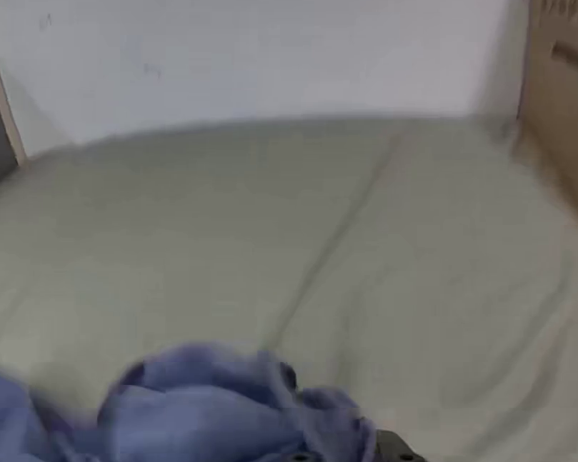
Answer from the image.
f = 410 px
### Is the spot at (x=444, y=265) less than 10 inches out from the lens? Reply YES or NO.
NO

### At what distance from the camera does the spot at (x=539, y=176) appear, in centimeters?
I'd estimate 61 centimeters.

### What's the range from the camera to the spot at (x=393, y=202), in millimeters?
Around 584 millimeters.

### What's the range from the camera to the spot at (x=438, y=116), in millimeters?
It's roughly 909 millimeters from the lens.

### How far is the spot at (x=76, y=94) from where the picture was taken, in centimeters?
Its depth is about 108 centimeters.

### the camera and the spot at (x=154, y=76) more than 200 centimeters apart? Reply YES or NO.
NO

